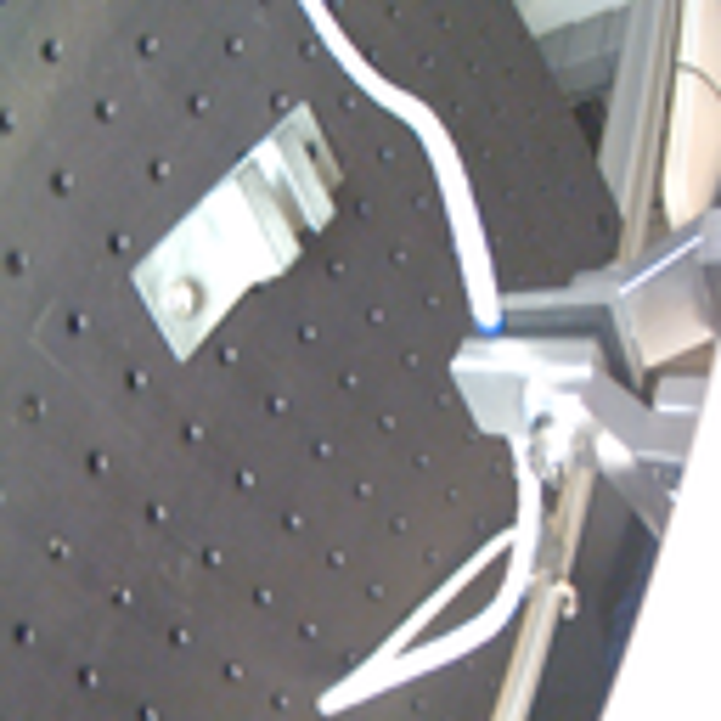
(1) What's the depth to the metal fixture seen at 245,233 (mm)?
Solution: 196 millimeters
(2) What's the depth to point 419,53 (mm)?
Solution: 274 millimeters
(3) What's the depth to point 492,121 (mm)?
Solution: 305 millimeters
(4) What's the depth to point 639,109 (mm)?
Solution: 466 millimeters
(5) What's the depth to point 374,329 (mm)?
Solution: 252 millimeters
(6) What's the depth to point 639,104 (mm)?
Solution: 467 millimeters
